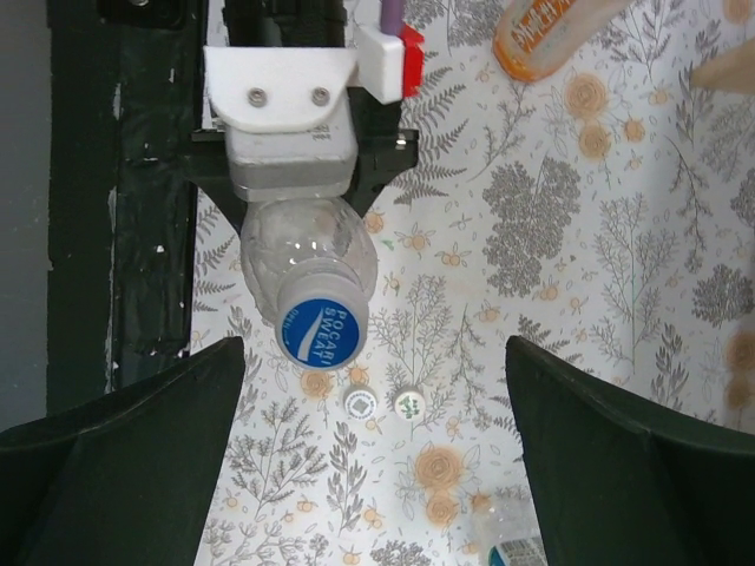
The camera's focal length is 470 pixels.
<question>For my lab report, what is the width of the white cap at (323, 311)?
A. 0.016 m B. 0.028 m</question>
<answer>B. 0.028 m</answer>
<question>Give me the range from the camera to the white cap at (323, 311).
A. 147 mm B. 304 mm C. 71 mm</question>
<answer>A. 147 mm</answer>
